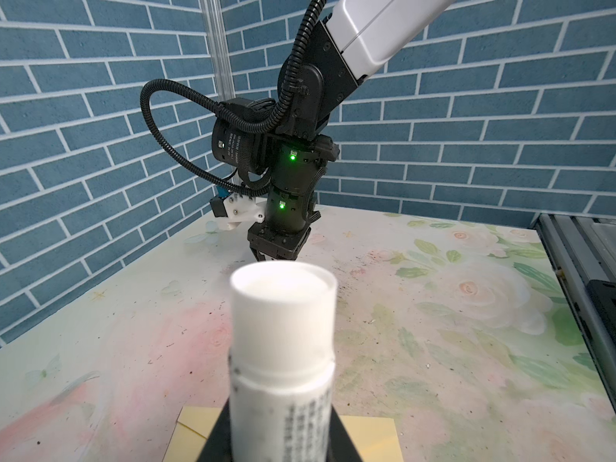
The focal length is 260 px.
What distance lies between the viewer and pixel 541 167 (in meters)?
0.548

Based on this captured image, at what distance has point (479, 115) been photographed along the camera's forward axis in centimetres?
54.9

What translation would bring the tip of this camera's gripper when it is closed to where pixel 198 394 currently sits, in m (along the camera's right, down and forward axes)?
(-0.114, 0.119, 0.184)

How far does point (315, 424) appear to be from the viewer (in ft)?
0.171

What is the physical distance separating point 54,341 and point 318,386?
50.0 centimetres

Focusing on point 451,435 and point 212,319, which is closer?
point 451,435

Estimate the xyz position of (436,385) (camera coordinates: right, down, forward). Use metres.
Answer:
(0.136, 0.156, 0.286)

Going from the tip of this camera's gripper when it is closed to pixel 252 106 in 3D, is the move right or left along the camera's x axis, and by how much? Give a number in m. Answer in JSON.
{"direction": "left", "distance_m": 0.050}

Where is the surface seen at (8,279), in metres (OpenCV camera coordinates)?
(-0.474, 0.069, 0.346)

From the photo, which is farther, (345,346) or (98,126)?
(98,126)

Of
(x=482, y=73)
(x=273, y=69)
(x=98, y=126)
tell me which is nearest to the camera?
(x=98, y=126)

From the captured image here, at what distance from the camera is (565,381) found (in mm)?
293

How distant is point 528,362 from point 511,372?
0.085 ft

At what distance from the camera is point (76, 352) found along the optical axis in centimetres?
32.0

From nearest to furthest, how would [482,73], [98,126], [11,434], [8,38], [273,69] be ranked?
[11,434] → [8,38] → [98,126] → [482,73] → [273,69]

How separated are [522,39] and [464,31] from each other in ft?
0.278

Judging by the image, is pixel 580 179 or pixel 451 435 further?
pixel 580 179

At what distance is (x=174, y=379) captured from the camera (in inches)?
11.34

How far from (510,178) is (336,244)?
1.188 feet

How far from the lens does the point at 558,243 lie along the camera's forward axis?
1.645ft

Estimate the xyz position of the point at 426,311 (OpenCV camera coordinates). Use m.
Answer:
(0.162, 0.106, 0.376)

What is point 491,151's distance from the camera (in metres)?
0.566

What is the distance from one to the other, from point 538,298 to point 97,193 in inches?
28.90

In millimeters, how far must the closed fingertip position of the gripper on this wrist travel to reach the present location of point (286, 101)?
234

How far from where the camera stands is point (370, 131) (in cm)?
63.4

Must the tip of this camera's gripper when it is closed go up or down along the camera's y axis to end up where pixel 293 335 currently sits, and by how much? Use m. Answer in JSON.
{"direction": "up", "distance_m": 0.040}

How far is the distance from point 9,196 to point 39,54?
0.677ft
